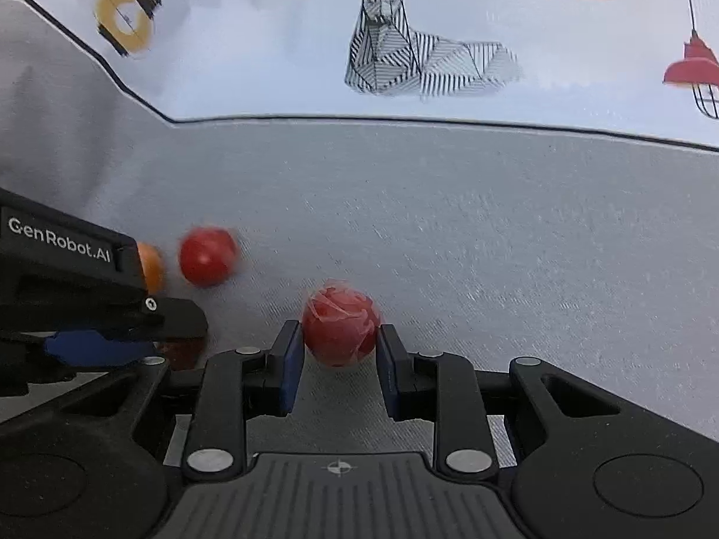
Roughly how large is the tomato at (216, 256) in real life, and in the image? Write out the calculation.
Real size ≈ 3.1 cm
Endpoints: (179, 256), (238, 256)
Apparent size = 238 − 179 = 59 px
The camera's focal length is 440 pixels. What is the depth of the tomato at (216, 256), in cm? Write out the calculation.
Distance from the camera = focal length × real size / apparent size = 440 × 3.1 / 59 = 23.1 cm
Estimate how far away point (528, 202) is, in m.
0.216
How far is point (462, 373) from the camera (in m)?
0.086
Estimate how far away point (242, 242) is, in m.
0.238
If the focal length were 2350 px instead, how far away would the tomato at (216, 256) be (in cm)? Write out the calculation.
Distance from the camera = focal length × real size / apparent size = 2350 × 3.1 / 59 = 123.5 cm
